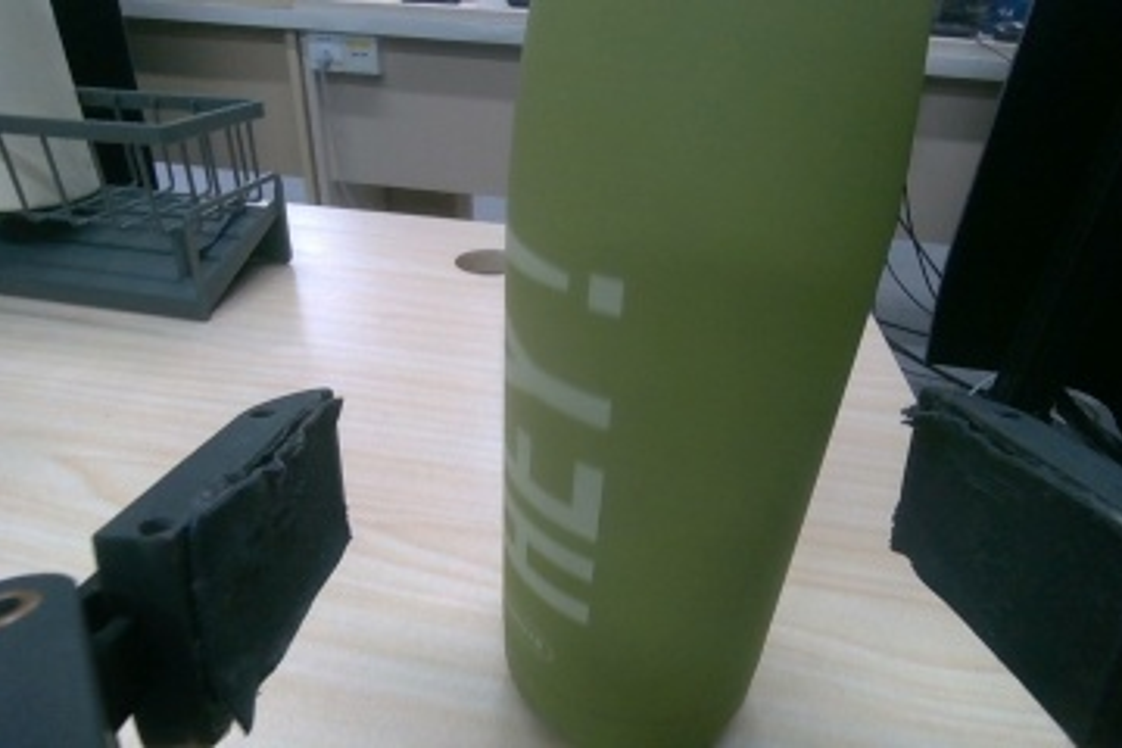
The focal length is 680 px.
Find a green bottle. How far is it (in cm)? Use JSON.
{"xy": [715, 116], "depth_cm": 9.2}
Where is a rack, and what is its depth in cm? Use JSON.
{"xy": [141, 244], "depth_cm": 39.9}
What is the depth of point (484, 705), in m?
0.186
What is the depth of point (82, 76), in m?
1.163
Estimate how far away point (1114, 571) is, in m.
0.064
